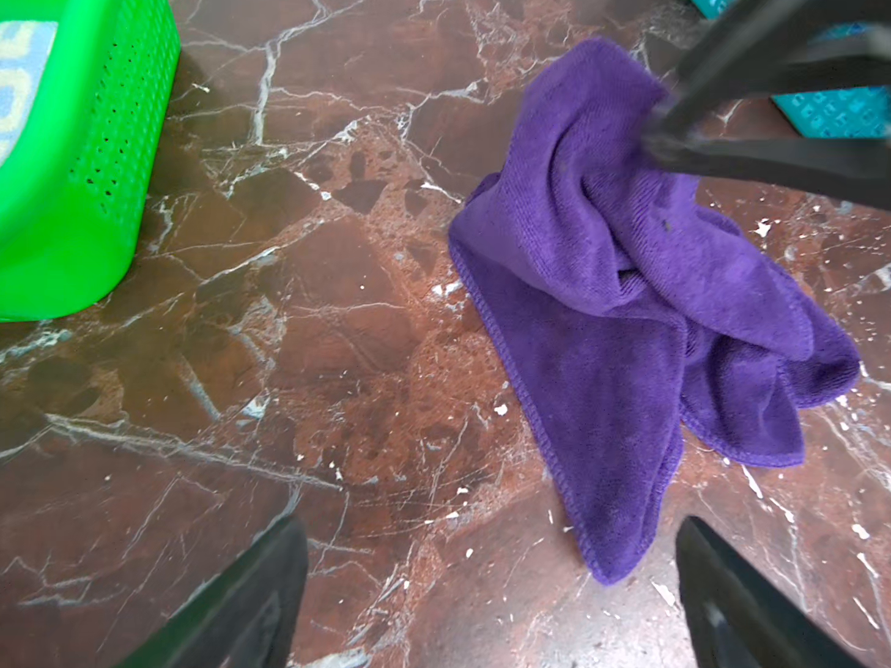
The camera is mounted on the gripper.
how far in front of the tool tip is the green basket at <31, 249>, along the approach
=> 0.092 metres
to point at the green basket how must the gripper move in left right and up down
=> left: 0.175 metres, then up: 0.035 metres
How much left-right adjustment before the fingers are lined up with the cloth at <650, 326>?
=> right: 0.087 metres
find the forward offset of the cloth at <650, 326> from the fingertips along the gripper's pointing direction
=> 0.129 metres
